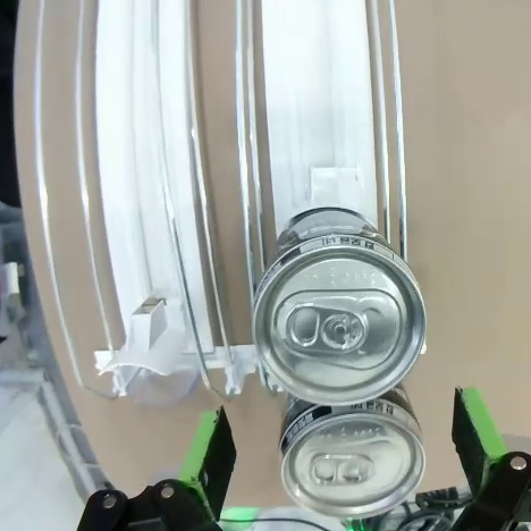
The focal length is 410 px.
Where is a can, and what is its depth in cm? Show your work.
Pixel: (338, 326)
Opposite edges: (254, 306), (423, 306)
Size in pixels = 423 - 254 = 169 px
Actual size ~ 5.2 cm
Distance = focal length * actual size / size in pixels = 410 * 5.2 / 169 = 12.6 cm
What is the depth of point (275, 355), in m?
0.13
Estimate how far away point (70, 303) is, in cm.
27.4
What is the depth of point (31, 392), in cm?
125.3
